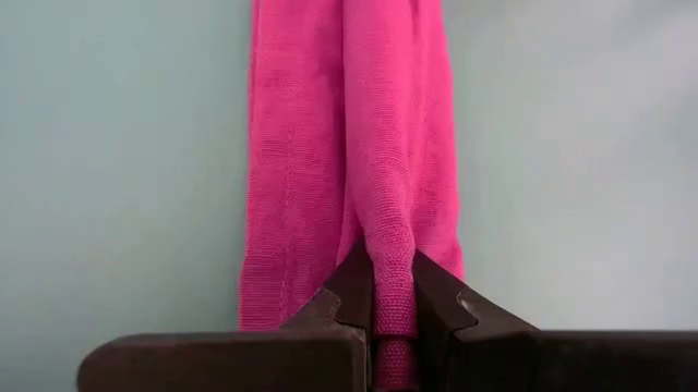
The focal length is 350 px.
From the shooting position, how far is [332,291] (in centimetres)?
7.3

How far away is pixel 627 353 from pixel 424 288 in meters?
0.04

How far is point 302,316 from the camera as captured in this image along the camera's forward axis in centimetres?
6.3

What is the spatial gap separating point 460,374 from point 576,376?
20 mm

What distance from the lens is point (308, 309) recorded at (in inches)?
2.60

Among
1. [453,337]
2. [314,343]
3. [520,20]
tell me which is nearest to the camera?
[314,343]

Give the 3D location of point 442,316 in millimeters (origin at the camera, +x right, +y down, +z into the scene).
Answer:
(16, 21, 63)

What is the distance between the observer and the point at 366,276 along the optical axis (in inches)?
3.20

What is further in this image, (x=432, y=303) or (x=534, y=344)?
(x=432, y=303)

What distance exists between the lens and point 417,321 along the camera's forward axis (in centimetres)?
7.6

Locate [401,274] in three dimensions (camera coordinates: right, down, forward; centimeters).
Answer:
(1.2, 1.8, 8.4)

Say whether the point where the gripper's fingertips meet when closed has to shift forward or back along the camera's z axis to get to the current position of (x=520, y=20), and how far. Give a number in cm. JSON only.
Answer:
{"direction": "forward", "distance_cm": 8.7}

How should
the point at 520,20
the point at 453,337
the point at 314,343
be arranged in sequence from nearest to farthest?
the point at 314,343
the point at 453,337
the point at 520,20

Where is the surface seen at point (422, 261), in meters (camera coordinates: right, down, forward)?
(0.018, 0.016, 0.090)

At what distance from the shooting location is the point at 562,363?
3.6 cm

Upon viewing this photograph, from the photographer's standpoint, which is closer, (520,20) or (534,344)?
(534,344)

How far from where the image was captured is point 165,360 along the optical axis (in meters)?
0.04

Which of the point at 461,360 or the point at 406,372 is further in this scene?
the point at 406,372

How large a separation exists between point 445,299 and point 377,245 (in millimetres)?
27

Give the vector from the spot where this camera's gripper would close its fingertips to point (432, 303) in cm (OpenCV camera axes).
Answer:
(0.5, 0.1, -4.1)

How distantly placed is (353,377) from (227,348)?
13 mm

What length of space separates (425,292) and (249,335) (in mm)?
45

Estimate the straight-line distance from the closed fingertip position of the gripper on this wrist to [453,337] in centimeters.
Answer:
5.3

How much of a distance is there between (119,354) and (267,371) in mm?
15

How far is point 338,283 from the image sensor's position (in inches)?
3.03

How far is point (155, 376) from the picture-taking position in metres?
0.04
